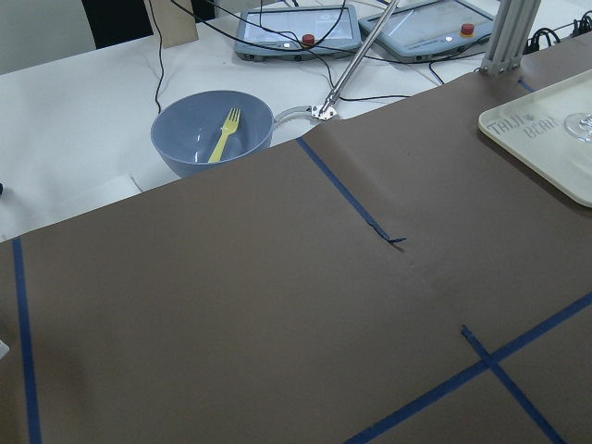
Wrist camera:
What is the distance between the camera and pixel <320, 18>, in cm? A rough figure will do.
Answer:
105 cm
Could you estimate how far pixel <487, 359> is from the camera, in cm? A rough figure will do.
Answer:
41 cm
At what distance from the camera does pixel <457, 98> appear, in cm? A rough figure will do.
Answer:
69 cm
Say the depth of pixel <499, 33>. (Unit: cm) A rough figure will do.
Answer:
68 cm
